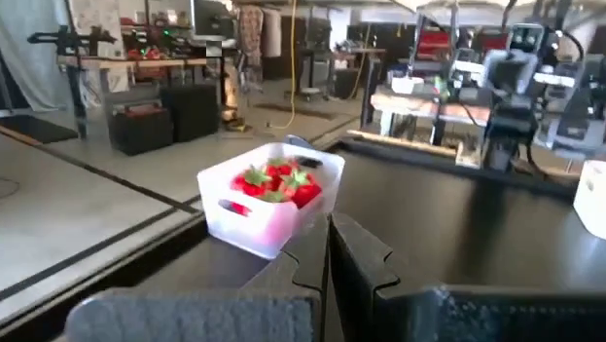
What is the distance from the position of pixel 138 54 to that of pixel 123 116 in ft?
3.369

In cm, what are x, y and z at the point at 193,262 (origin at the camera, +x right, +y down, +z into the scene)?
(-12.6, 10.5, 36.1)

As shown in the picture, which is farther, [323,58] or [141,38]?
[323,58]

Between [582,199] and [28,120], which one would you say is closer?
[582,199]

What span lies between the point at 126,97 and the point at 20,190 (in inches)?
58.49

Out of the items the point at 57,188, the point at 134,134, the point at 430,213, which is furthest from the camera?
the point at 134,134

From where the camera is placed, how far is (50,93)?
3800 millimetres

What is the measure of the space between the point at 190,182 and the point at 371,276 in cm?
273.8

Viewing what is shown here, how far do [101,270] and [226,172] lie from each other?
0.186 m

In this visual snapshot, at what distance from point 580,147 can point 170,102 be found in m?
3.829

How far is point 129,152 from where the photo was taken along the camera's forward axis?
3.151 m

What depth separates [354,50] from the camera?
5346 mm

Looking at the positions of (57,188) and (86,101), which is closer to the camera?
(57,188)

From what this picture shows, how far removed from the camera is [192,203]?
2305 mm

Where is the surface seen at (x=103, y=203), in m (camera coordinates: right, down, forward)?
(-1.422, 0.229, 2.225)

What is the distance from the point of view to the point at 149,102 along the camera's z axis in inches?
142.94

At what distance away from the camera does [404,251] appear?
0.410 m

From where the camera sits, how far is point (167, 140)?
11.415 ft

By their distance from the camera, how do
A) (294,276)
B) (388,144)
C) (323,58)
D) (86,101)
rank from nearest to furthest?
(294,276) → (388,144) → (86,101) → (323,58)

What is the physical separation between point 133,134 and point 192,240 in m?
3.169

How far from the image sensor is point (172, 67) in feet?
12.676

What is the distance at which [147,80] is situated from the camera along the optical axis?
3762 millimetres

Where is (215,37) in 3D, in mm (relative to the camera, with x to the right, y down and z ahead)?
(-1128, -1720, 4049)
